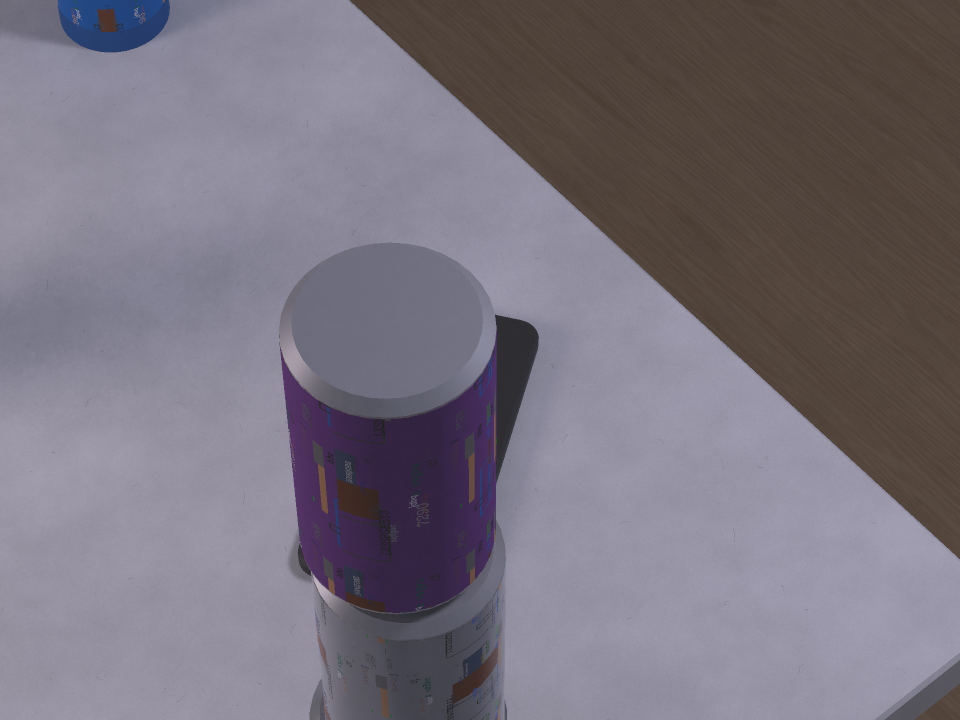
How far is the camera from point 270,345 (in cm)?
127.9

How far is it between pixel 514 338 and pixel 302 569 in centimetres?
15.0

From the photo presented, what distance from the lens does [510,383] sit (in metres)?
1.256

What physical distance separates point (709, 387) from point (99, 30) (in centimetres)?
35.5

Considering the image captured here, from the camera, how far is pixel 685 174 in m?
2.496

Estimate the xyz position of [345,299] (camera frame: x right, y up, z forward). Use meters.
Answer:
(-0.041, 0.018, 0.850)

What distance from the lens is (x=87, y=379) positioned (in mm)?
1268

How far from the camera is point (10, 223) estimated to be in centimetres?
132.1

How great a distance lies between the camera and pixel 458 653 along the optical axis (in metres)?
0.942

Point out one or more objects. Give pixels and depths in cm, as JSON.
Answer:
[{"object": "can", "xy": [392, 425], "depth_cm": 83.3}]

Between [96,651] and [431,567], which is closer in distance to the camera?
[431,567]

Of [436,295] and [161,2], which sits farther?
[161,2]

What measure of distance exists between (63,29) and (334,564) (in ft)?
1.835

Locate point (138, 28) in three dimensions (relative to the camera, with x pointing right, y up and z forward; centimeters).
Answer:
(-16.8, 16.3, 137.6)

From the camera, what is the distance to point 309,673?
117.9 centimetres

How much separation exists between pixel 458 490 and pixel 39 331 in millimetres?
456

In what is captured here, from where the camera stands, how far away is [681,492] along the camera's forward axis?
1.231 meters

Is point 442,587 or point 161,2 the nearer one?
point 442,587
